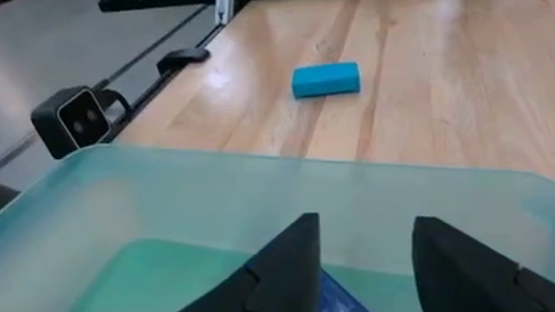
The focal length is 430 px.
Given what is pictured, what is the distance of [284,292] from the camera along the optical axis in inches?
2.56

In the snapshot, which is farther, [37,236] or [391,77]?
[391,77]

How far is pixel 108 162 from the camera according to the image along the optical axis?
0.255m

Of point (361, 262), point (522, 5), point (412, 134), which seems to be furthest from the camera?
point (522, 5)

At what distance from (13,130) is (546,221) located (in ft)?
8.745

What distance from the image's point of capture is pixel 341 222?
21.9cm

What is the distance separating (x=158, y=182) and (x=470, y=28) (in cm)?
38.9

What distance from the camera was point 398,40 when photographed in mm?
470

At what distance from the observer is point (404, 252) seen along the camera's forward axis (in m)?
0.216

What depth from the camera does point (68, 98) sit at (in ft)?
1.185

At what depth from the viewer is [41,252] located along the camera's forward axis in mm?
233

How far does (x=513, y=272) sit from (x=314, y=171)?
141 millimetres

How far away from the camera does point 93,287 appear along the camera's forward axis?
0.260 m

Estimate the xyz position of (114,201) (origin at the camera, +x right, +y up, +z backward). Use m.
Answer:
(-0.096, -0.027, -0.268)

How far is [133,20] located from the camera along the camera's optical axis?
3.667 metres

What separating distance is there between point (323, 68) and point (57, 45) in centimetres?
352.5

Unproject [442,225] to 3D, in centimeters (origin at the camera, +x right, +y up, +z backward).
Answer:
(3.7, -1.5, -9.3)

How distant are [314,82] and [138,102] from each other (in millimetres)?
187

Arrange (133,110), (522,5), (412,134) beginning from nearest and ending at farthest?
1. (412,134)
2. (133,110)
3. (522,5)

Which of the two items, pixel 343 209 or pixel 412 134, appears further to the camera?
pixel 412 134

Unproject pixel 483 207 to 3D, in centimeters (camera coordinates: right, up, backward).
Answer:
(9.2, -2.3, -18.3)

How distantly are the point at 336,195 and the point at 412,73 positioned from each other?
0.237 metres

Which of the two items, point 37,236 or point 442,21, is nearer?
point 37,236
